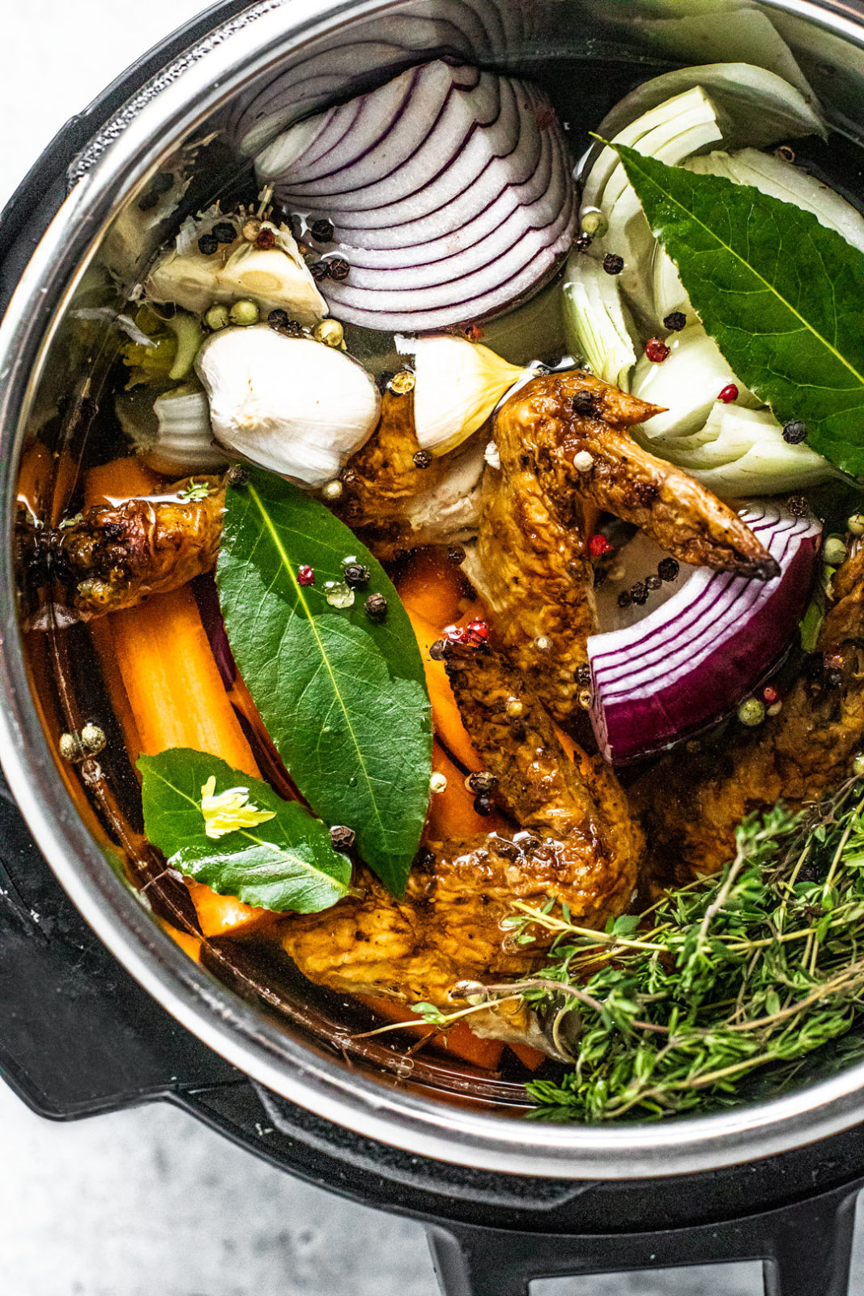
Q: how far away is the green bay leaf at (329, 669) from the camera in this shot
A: Maybe 330 mm.
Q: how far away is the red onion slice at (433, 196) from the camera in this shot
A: Maybe 338 mm.
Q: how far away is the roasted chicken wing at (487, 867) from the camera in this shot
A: Maybe 329 mm.
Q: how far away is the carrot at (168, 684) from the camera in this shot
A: Maybe 337 mm.
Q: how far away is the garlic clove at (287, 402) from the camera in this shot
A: Maybe 326 mm.
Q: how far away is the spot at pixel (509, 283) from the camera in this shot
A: Maybe 340 mm.
